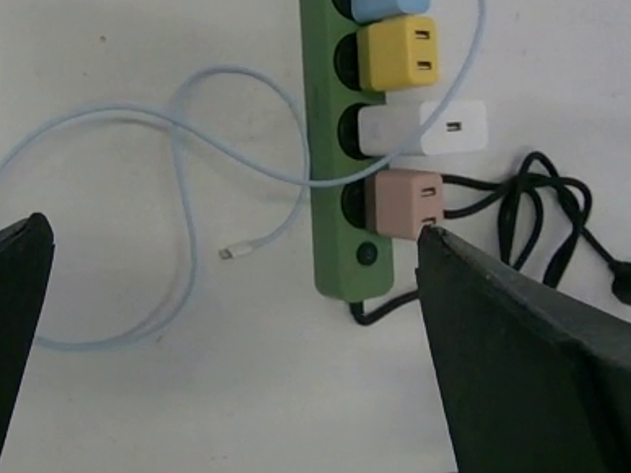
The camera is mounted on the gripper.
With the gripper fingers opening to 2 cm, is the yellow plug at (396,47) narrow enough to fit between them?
no

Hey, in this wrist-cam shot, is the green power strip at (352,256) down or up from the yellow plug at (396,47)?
down

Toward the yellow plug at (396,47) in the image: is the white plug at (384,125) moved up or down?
up

